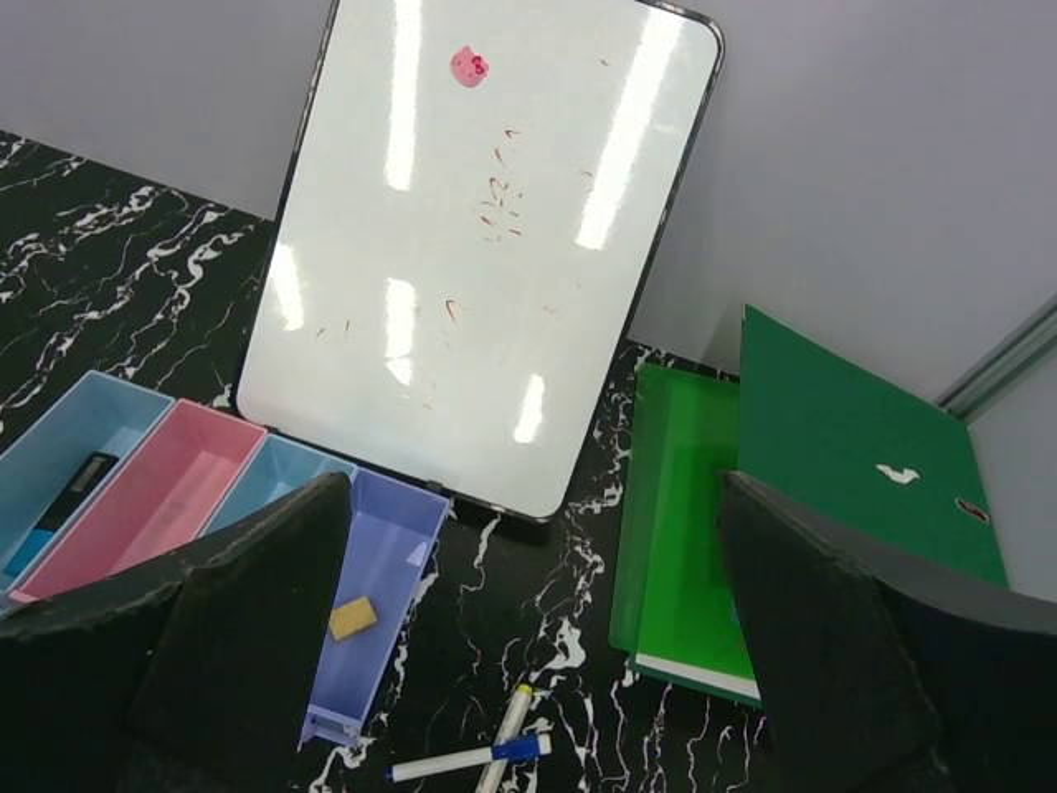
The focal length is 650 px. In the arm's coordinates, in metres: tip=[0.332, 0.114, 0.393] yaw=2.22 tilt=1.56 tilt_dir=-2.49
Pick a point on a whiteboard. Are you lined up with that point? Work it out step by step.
Whiteboard: pixel (474, 210)
Spot straight below the gripper: (428, 781)
Offset right in the image ≈ -0.011 m (as if seen from straight overhead; perspective puts the point's pixel right of the landing spot)
Offset up in the image ≈ 0.364 m
Image right, in the arm's axes = (cos(yaw), sin(yaw)) = (cos(2.22), sin(2.22)) = (-0.605, 0.797)
Image up, in the arm's axes = (-sin(yaw), cos(yaw)) = (-0.797, -0.605)
Move = offset right × image right + offset up × image up = -0.011 × (-0.605, 0.797) + 0.364 × (-0.797, -0.605) = (-0.283, -0.229) m
New position = tip + move = (0.332, 0.114) + (-0.283, -0.229) = (0.049, -0.115) m
Length of the move = √((-0.283)² + (-0.229)²) = 0.364 m
Lined up (within 0.02 m)? 0.364 ≥ 0.02, so no
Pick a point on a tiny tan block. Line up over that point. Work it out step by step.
Tiny tan block: pixel (350, 618)
Spot straight below the gripper: (428, 781)
Offset right in the image ≈ -0.068 m
Offset up in the image ≈ 0.101 m
Image right, in the arm's axes = (cos(yaw), sin(yaw)) = (cos(2.22), sin(2.22)) = (-0.605, 0.797)
Image up, in the arm's axes = (-sin(yaw), cos(yaw)) = (-0.797, -0.605)
Move = offset right × image right + offset up × image up = -0.068 × (-0.605, 0.797) + 0.101 × (-0.797, -0.605) = (-0.039, -0.115) m
New position = tip + move = (0.332, 0.114) + (-0.039, -0.115) = (0.293, -0.001) m
Length of the move = √((-0.039)² + (-0.115)²) = 0.121 m
Lined up already (within 0.02 m)? 0.121 ≥ 0.02, so no
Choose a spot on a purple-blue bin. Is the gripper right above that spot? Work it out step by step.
Purple-blue bin: pixel (398, 516)
Spot straight below the gripper: (428, 781)
Offset right in the image ≈ -0.044 m
Offset up in the image ≈ 0.184 m
Image right, in the arm's axes = (cos(yaw), sin(yaw)) = (cos(2.22), sin(2.22)) = (-0.605, 0.797)
Image up, in the arm's axes = (-sin(yaw), cos(yaw)) = (-0.797, -0.605)
Move = offset right × image right + offset up × image up = -0.044 × (-0.605, 0.797) + 0.184 × (-0.797, -0.605) = (-0.120, -0.146) m
New position = tip + move = (0.332, 0.114) + (-0.120, -0.146) = (0.212, -0.032) m
Length of the move = √((-0.120)² + (-0.146)²) = 0.189 m
Lined up (within 0.02 m)? 0.189 ≥ 0.02, so no
